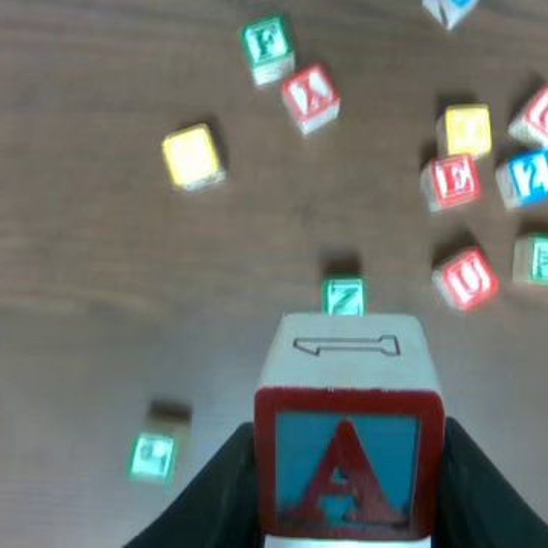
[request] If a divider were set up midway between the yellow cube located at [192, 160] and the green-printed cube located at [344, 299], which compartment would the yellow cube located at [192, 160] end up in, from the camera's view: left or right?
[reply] Left
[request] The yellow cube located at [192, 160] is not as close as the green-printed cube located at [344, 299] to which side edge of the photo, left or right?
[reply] Right
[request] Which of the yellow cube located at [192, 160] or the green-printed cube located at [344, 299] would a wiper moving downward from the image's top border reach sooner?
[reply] The yellow cube
